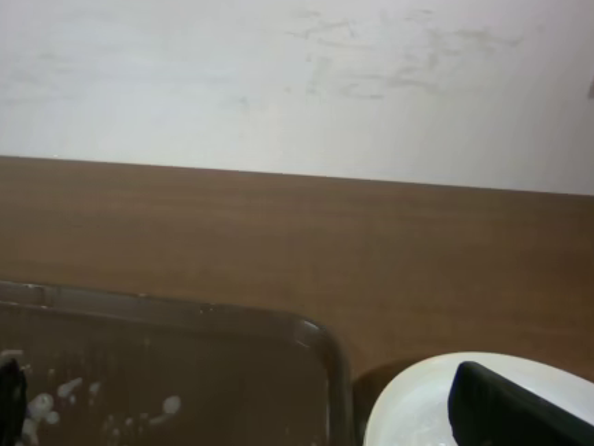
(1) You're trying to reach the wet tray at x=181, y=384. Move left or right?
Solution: left
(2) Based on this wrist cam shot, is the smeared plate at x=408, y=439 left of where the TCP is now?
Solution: no
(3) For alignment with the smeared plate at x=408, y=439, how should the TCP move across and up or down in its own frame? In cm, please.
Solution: 10.3 centimetres to the right, then 15.8 centimetres down
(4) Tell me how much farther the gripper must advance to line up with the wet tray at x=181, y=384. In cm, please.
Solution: about 15.8 centimetres
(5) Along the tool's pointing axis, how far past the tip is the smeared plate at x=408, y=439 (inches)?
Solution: about 4.5 inches
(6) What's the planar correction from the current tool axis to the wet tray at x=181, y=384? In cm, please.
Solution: 3.7 centimetres to the left, then 15.9 centimetres down
